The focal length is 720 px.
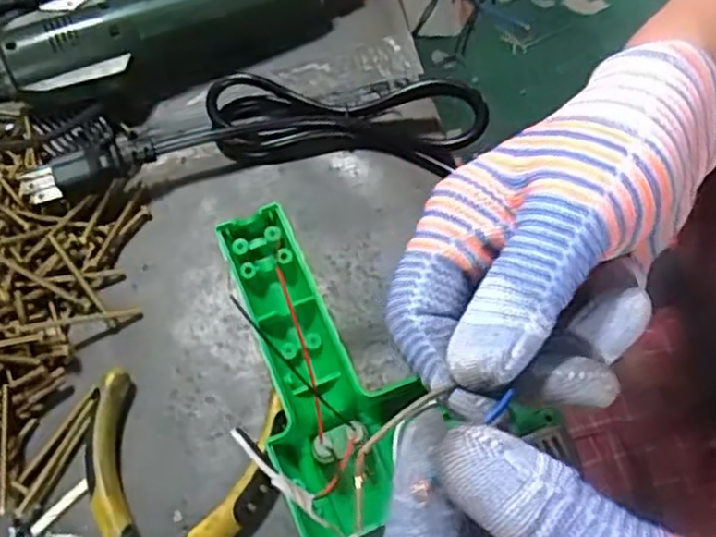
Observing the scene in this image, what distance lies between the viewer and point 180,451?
1.078 ft

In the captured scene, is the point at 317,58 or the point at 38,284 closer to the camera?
the point at 38,284

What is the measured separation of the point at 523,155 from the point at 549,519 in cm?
10.6

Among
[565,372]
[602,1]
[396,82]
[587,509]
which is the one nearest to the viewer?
[587,509]

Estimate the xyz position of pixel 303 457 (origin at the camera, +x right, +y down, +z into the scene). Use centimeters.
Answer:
(-2.3, 8.1, 30.9)

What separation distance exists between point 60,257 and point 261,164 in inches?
4.56

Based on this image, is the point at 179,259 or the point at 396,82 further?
the point at 396,82

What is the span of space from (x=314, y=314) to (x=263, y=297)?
0.093 ft

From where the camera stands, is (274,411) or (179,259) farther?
(179,259)

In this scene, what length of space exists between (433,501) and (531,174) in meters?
0.098

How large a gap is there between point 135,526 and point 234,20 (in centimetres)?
28.0

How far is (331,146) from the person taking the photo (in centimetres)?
39.8

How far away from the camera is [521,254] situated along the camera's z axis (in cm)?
20.3

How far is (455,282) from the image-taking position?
0.219 meters

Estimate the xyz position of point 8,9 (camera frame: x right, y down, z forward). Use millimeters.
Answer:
(-214, -159, 437)

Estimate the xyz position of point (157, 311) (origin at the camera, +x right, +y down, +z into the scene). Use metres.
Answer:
(-0.101, 0.022, 0.361)

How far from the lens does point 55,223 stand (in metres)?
0.371

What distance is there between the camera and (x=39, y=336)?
0.341m

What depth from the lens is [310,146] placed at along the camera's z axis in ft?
1.300

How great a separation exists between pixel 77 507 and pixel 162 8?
26.5 cm

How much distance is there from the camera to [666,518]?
342 mm

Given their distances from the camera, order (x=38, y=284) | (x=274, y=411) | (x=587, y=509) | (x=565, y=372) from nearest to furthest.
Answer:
(x=587, y=509) < (x=565, y=372) < (x=274, y=411) < (x=38, y=284)

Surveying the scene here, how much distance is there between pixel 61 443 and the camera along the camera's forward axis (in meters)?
0.331
